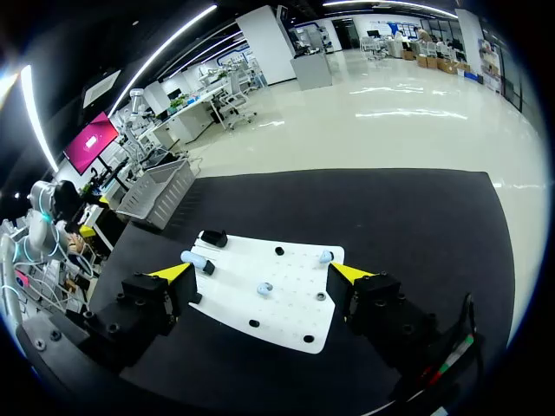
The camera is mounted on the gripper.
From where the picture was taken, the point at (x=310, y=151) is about 176.0 cm away.
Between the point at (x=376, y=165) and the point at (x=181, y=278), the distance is 154.4 cm.
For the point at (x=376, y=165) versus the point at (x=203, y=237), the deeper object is the point at (x=376, y=165).
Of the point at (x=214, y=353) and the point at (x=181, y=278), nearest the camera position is the point at (x=181, y=278).
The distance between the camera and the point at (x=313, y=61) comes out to 276.9 cm.
